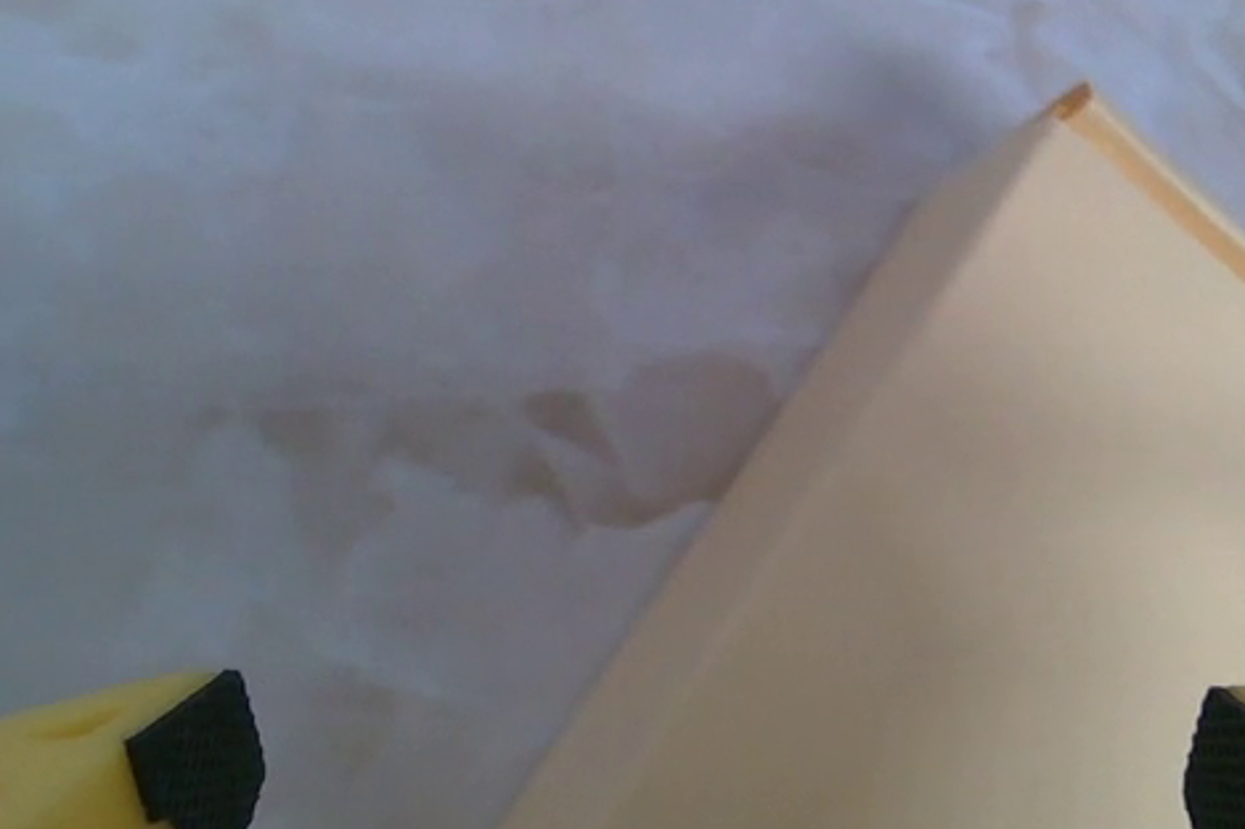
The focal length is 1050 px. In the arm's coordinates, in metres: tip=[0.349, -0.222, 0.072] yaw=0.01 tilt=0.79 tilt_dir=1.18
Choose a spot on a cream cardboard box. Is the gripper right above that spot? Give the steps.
Cream cardboard box: pixel (1090, 478)
Going straight down, the gripper lands at: (663, 717)
Gap right in the picture ≈ 0.055 m
Gap up in the picture ≈ 0.028 m
Picture right, in the arm's axes = (cos(yaw), sin(yaw)) = (cos(0.01), sin(0.01)) = (1.000, 0.010)
Picture up, in the arm's axes = (-sin(yaw), cos(yaw)) = (-0.010, 1.000)
Move = gap right · picture right + gap up · picture up = 0.055 · (1.000, 0.010) + 0.028 · (-0.010, 1.000) = (0.055, 0.029) m
New position = tip + move = (0.349, -0.222) + (0.055, 0.029) = (0.404, -0.193) m
Length of the move = √(0.055² + 0.029²) = 0.062 m
Lined up (within 0.02 m)? 0.062 ≥ 0.02, so no
